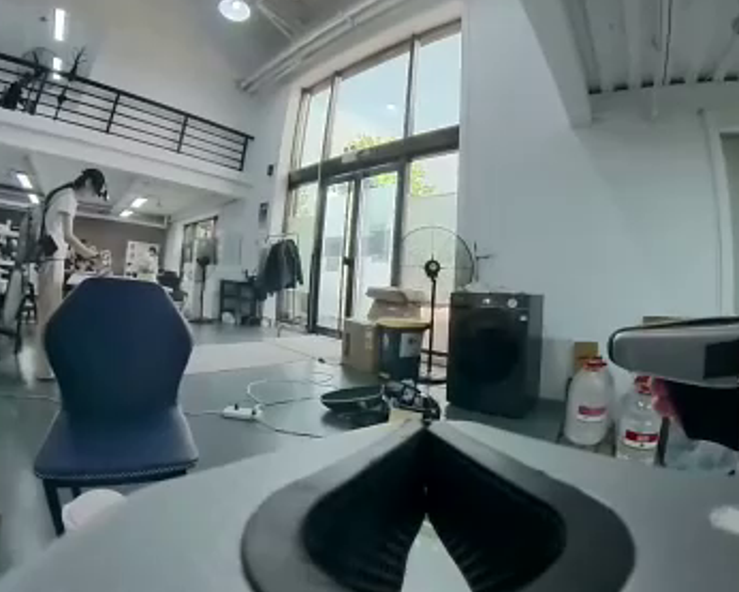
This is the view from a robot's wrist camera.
Between the spot at pixel (x=169, y=274) and the spot at pixel (x=210, y=167), the lens is nearest to the spot at pixel (x=210, y=167).
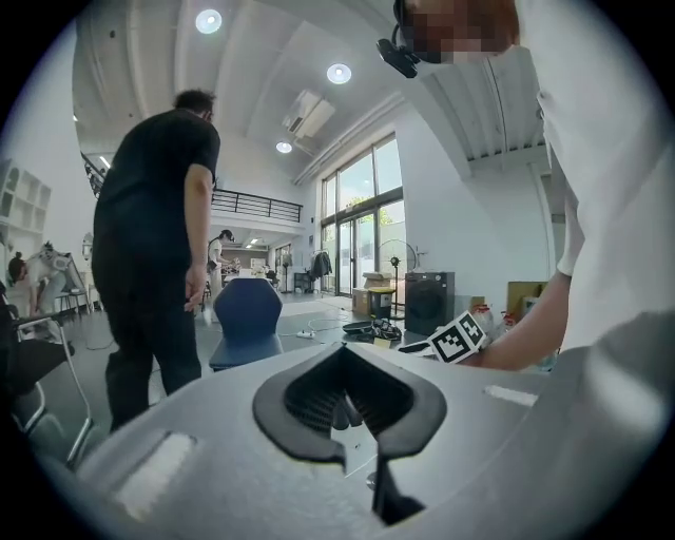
Between the spot at pixel (x=233, y=333) and the spot at pixel (x=363, y=267), the lens is nearest to the spot at pixel (x=233, y=333).
